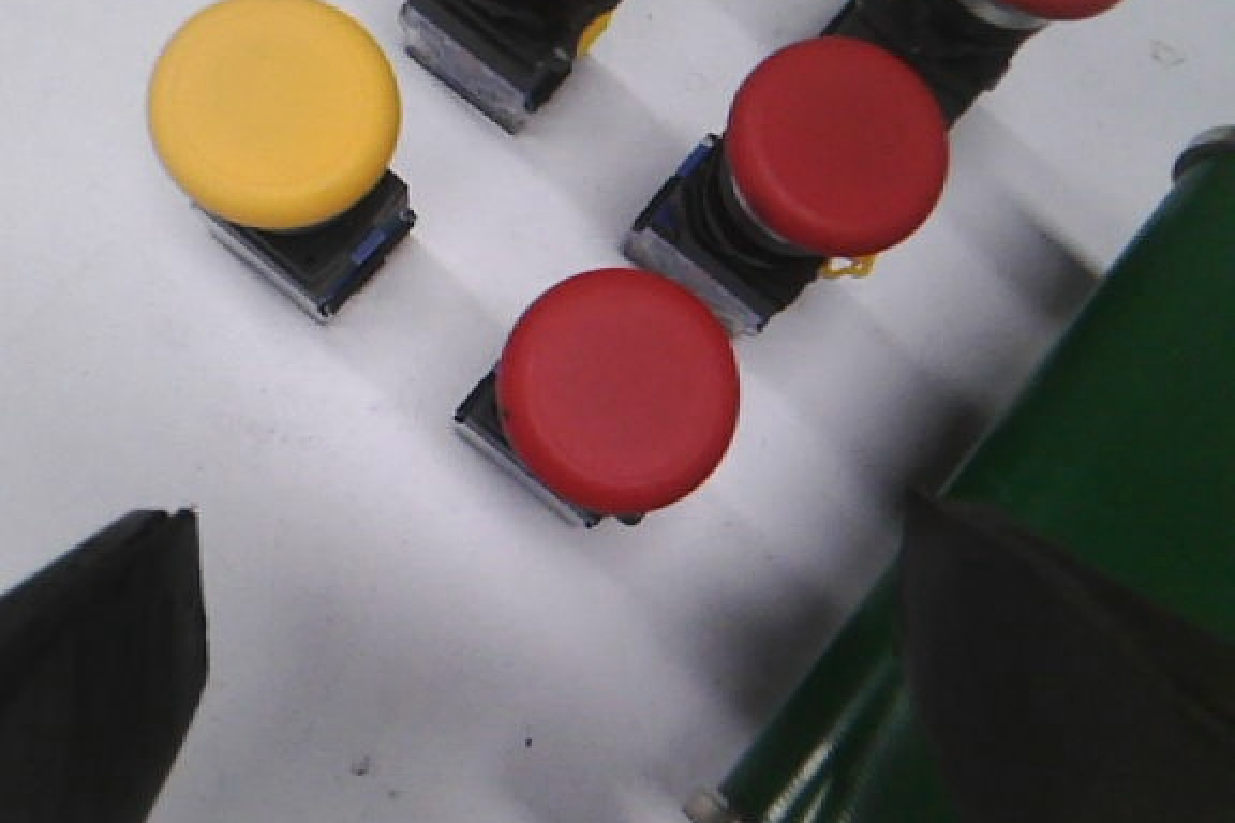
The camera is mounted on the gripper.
The real width of the red button at (618, 380) is roughly 0.037 metres.
The red button at (618, 380) is at a depth of 0.161 metres.
The z-distance from the camera to the yellow button at (275, 101) is 0.161 metres.
